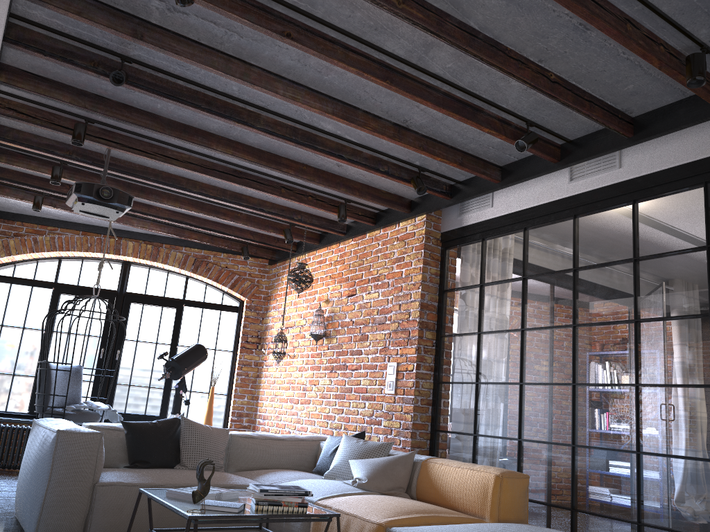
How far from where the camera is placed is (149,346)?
42852 millimetres

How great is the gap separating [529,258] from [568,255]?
1.09ft

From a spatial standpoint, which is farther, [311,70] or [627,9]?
[311,70]

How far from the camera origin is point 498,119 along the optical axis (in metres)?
3.74

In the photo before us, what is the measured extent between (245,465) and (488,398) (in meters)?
1.95

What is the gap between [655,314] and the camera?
11.6 ft

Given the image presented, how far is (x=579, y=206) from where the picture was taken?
411 cm

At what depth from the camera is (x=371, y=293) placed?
5623mm

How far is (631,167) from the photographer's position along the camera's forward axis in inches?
150

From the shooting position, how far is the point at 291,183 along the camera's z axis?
5.16 m

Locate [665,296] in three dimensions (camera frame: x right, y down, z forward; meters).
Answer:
(1.77, 0.15, 3.50)

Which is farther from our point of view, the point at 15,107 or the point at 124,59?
the point at 15,107

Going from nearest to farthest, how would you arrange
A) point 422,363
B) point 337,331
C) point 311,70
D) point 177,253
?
point 311,70, point 422,363, point 337,331, point 177,253

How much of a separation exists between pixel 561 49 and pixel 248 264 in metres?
5.15

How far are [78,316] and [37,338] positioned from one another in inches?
1544

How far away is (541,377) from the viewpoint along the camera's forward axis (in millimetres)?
4103

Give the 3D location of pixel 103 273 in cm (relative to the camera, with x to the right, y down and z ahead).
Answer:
(-1745, 23, 4270)

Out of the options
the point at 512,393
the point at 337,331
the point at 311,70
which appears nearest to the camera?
the point at 311,70

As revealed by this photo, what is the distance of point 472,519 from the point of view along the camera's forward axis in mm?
3452

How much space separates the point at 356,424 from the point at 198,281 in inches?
125

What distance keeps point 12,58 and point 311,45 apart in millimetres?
1892

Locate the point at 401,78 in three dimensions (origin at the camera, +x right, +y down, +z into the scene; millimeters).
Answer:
(250, -1038, 3331)

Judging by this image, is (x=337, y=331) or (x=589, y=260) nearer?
(x=589, y=260)
